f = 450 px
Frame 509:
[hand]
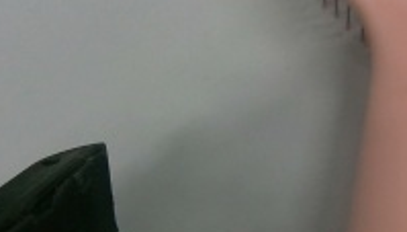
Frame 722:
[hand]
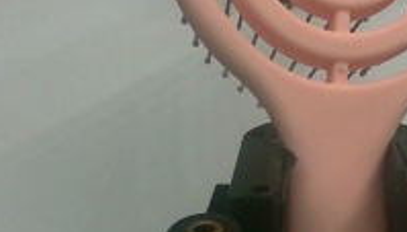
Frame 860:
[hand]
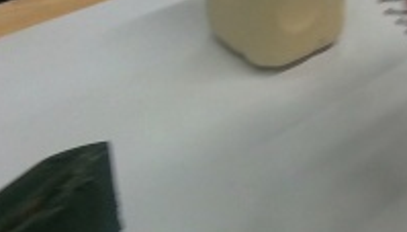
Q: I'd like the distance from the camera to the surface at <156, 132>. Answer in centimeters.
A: 28.1
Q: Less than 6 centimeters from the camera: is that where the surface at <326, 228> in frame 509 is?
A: No
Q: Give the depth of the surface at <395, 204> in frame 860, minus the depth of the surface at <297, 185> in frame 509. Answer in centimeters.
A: 9.3
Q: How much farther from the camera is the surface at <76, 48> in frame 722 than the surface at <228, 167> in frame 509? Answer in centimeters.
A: 16.4
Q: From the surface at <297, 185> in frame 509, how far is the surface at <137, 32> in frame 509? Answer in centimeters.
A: 8.0
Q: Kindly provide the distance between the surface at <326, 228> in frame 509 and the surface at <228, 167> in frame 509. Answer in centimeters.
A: 3.5
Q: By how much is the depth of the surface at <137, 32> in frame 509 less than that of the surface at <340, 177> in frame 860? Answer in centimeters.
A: 7.0
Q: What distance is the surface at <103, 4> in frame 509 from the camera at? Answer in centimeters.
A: 17.6
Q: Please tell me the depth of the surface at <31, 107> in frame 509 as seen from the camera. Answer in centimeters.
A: 16.8
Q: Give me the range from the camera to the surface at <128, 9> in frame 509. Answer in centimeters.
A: 17.1
